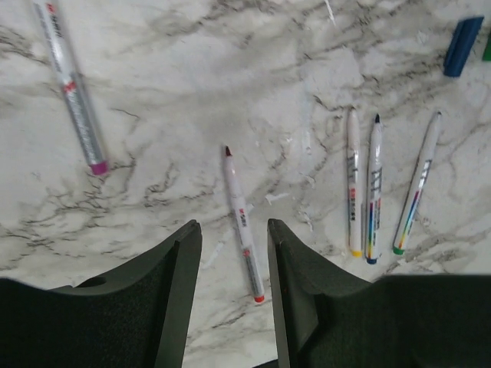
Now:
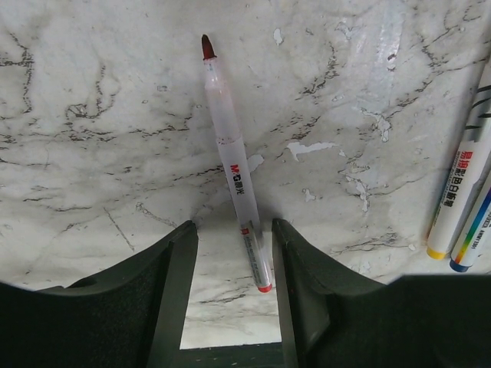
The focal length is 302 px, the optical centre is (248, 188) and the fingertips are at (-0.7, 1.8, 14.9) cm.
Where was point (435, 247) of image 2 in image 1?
[355, 248]
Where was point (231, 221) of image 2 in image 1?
[235, 250]
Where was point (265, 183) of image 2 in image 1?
[255, 221]
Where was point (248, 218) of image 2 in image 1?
[249, 242]
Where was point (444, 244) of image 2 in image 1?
[358, 245]
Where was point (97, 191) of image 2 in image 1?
[153, 239]
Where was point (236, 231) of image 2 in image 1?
[239, 257]
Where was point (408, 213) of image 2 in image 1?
[335, 230]
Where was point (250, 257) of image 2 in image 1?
[250, 273]
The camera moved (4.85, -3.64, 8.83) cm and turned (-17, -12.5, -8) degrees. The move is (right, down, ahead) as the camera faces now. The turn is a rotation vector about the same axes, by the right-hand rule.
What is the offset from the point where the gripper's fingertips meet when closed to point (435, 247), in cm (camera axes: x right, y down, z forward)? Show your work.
Same point in image 1: (355, 248)
Lens distortion: small
With the camera's turn undone = (355, 248) rotated by (17, 12.5, 8) degrees = (429, 179)
Shift in y = 179 - 247 = -68 px
Pixels from centre = 179 - 188 = -9 px
Depth = (focal length * move down - pixels from centre * move ahead) / shift = (302 * (-3.64) - (-9) * 8.83) / (-68) = (-1099.28 - (-79.47)) / (-68) = -1019.81 / (-68) = 15.0 cm
Right of the camera = (x - centre x) * depth / focal length = (435 - 248) * 15.0 / 302 = 9.3 cm
Down from the camera = (y - centre y) * depth / focal length = (247 - 188) * 15.0 / 302 = 2.9 cm
From the fingertips = (right, down, depth) - fingertips = (9.3, 2.9, 15.0) - (-0.7, 1.8, 14.9) = (10.0, 1.1, 0.1) cm
Is that point where the fingertips would close? no
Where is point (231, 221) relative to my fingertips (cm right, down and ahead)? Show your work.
Same point in image 1: (235, 250)
Lens distortion: small
With the camera's turn undone = (235, 250) rotated by (17, 12.5, 8) degrees = (299, 162)
Shift in x = 299 - 231 = 68 px
Pixels from centre = 299 - 248 = 51 px
Depth = (focal length * move right - pixels from centre * move ahead) / shift = (302 * 4.85 - 51 * 8.83) / 68 = (1464.7 - 450.33) / 68 = 1014.37 / 68 = 14.9 cm
Right of the camera = (x - centre x) * depth / focal length = (231 - 248) * 14.9 / 302 = -0.8 cm
Down from the camera = (y - centre y) * depth / focal length = (221 - 188) * 14.9 / 302 = 1.6 cm
From the fingertips = (right, down, depth) - fingertips = (-0.8, 1.6, 14.9) - (-0.7, 1.8, 14.9) = (-0.1, -0.2, 0.0) cm
Is that point where the fingertips would close? yes
